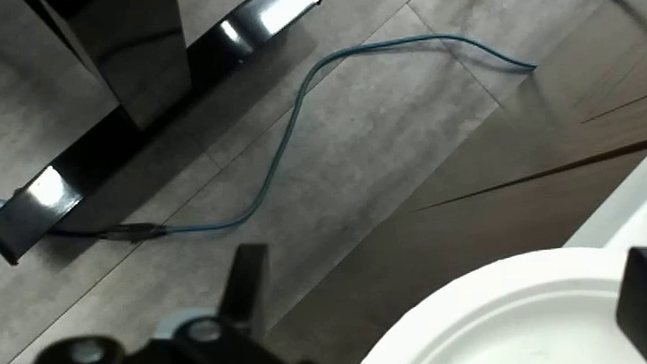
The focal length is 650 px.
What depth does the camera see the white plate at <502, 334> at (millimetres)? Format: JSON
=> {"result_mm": 259}
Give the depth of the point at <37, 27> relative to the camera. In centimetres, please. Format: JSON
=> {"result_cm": 106.9}
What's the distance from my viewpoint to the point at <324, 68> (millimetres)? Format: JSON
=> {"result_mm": 1119}
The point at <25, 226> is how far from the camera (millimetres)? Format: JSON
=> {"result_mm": 933}
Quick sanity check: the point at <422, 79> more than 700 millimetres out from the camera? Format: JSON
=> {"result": true}
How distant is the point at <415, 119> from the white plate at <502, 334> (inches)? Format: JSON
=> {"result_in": 35.0}
